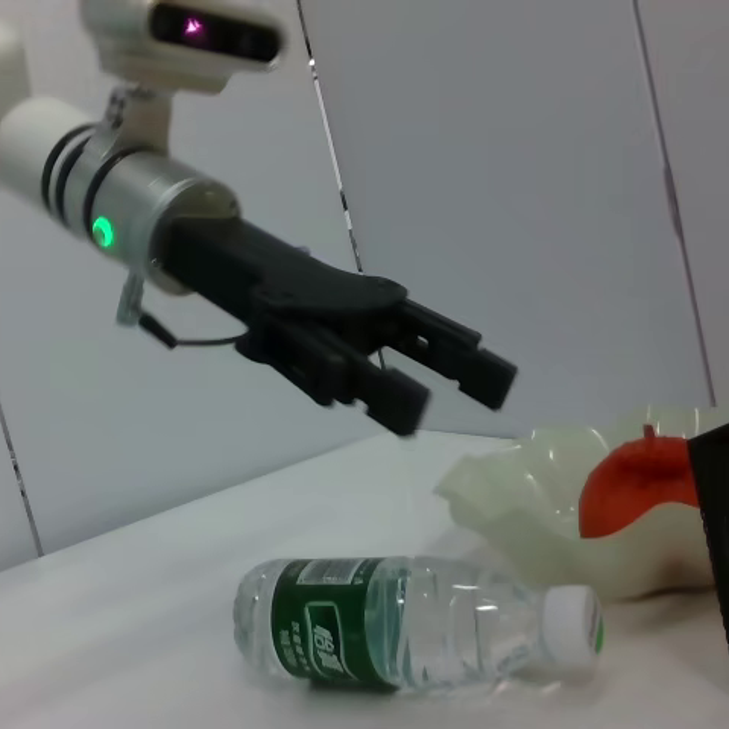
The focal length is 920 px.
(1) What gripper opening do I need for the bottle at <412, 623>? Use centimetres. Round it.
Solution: Around 6cm across.
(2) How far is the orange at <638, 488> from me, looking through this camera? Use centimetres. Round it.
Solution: Approximately 49cm.
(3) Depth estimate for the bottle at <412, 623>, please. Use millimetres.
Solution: Maybe 420mm.
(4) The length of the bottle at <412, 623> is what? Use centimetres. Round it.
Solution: 18cm or so.
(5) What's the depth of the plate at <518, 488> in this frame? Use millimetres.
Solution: The depth is 604mm.
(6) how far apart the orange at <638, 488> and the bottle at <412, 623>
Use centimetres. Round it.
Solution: About 16cm, straight-line.
